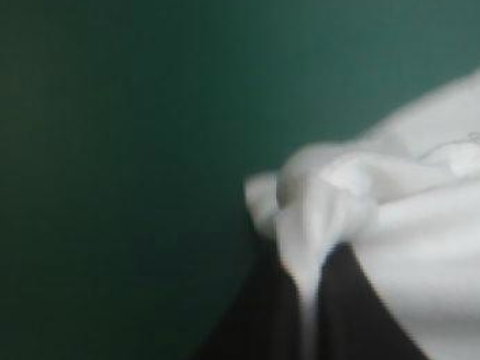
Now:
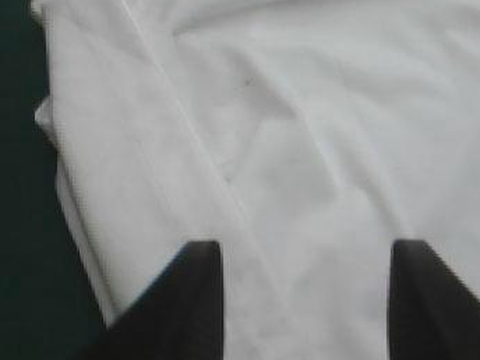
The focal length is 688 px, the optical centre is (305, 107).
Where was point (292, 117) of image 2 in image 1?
out of view
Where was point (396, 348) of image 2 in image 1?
on the gripper
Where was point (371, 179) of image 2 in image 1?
out of view
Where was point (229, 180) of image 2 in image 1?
out of view
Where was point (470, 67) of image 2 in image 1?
out of view
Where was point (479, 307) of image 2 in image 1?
on the gripper
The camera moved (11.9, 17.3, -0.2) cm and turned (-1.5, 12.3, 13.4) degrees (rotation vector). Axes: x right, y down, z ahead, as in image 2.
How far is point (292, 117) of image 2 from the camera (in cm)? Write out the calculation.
Same point in image 1: out of view, so can't triangulate
Depth by eye ≈ 30.9 cm
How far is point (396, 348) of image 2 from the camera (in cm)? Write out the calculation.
Same point in image 1: it moves with the camera, so can't triangulate
Depth by eye ≈ 11.0 cm
